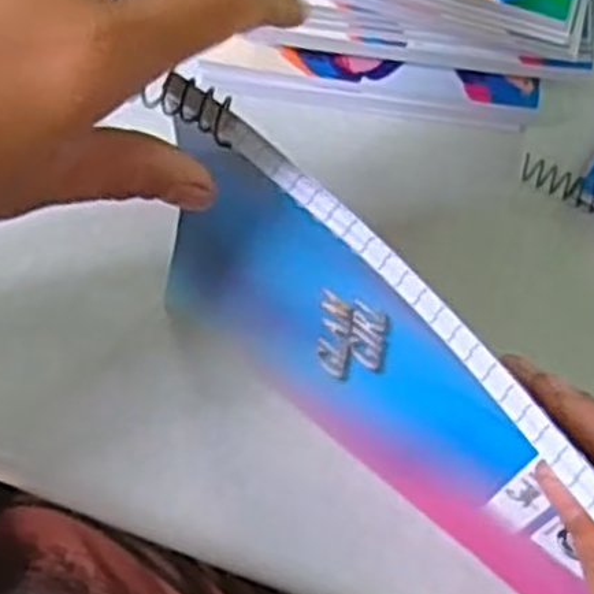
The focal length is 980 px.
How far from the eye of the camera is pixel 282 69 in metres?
0.408

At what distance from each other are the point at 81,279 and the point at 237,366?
72mm

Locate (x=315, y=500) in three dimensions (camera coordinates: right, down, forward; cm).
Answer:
(0.7, 7.3, 37.2)

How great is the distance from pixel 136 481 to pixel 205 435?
0.030 m

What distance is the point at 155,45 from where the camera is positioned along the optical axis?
210mm

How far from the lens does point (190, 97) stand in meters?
0.258

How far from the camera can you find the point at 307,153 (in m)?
0.410

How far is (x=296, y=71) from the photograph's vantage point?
40.7cm

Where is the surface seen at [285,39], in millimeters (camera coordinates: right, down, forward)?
(-5, -109, 405)

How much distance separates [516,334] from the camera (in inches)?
15.37

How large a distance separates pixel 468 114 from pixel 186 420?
0.562 feet

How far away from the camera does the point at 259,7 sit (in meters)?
0.228

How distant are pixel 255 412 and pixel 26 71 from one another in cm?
20.5

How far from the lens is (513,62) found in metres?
0.389

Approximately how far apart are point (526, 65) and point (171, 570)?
0.299 meters

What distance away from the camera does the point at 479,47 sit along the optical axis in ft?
1.266

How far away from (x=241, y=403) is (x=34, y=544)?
0.193 m

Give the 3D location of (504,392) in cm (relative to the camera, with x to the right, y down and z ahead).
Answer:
(5.0, 2.3, 24.0)
